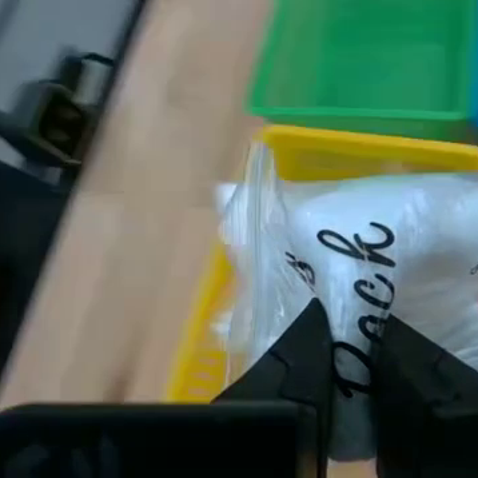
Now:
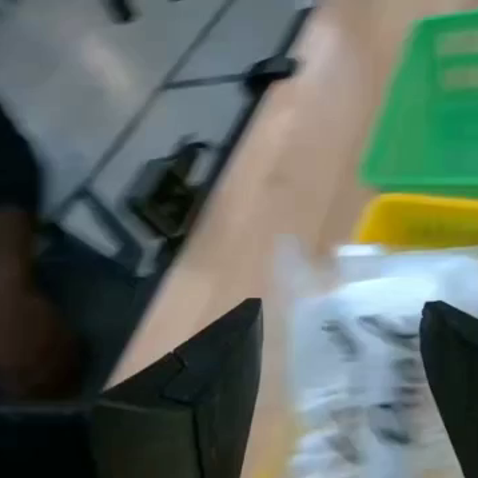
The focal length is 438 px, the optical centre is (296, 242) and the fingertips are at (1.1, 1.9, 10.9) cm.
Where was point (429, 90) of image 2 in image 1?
[317, 3]
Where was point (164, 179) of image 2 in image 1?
[51, 101]
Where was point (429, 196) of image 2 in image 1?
[310, 129]
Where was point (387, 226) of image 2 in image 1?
[275, 156]
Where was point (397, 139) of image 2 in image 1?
[284, 63]
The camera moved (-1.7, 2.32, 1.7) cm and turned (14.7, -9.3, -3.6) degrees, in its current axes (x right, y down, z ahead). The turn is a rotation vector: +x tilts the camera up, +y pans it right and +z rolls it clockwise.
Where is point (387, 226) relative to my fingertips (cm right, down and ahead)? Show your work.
In image 1: (275, 156)
Lens distortion: small
Corrected for the turn = (275, 156) rotated by (-14.7, 9.3, 3.6) degrees = (348, 271)
Parallax in y = 271 − 226 = 45 px
Pixels from centre = 271 − 242 = 29 px
Depth = (focal length × move down − pixels from centre × move ahead) / parallax = (438 × 2.32 − 29 × 1.7) / 45 = (1016.16 − 49.3) / 45 = 966.86 / 45 = 21.5 cm
Right of the camera = (x − centre x) × depth / focal length = (387 − 296) × 21.5 / 438 = 4.5 cm
Down from the camera = (y − centre y) × depth / focal length = (226 − 242) × 21.5 / 438 = -0.8 cm
Offset = (right, down, depth) − fingertips = (4.5, -0.8, 21.5) − (1.1, 1.9, 10.9) = (3.4, -2.7, 10.6) cm
Between the fingers? no
